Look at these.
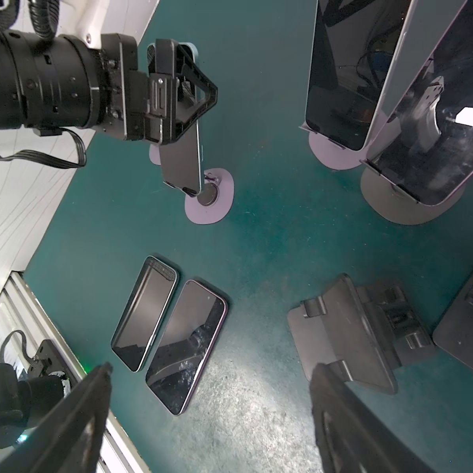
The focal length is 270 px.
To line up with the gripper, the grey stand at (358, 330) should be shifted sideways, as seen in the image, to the left.
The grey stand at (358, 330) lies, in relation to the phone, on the right side of it in the image.
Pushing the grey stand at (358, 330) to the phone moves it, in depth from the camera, farther
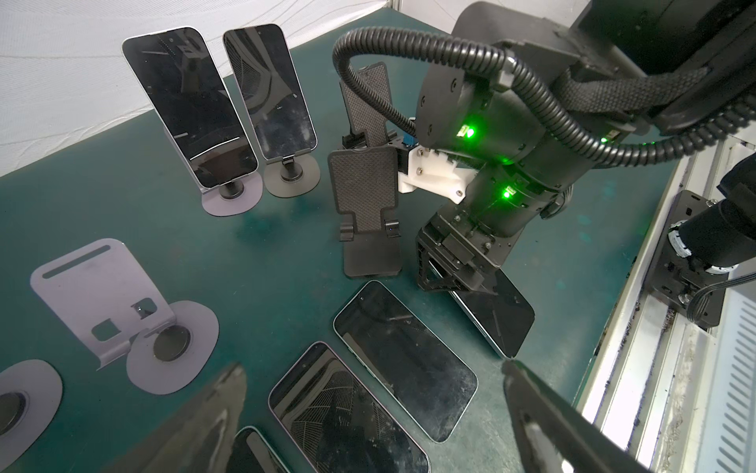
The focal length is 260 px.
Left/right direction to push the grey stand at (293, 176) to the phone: right.
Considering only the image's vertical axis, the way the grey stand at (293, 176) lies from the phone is up.
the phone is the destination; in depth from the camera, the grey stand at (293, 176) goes closer
